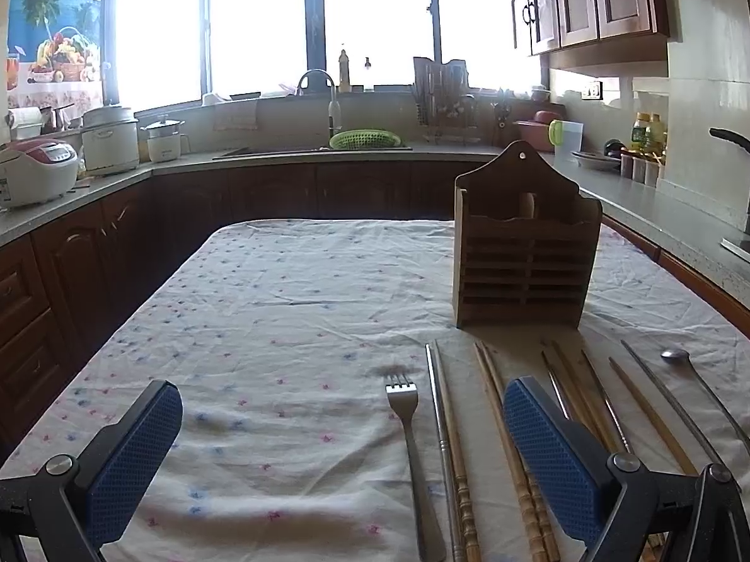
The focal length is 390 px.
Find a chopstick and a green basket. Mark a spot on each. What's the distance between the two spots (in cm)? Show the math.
Chopstick: pixel (472, 550), depth: about 16.1 cm
Green basket: pixel (350, 140), depth: about 150.6 cm
Difference across the image: about 67.2 cm
Depth difference = 150.6 - 16.1 = 134.5 cm
Total distance = sqrt(difference across the image^2 + depth difference^2) = sqrt(67.2^2 + 134.5^2) = 150.4 cm
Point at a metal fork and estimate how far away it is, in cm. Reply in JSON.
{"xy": [402, 394], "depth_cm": 28.0}
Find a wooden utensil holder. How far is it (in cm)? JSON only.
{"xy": [525, 234], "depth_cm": 33.9}
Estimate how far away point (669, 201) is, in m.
0.706
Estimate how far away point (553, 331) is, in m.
0.365
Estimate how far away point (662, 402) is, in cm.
24.0
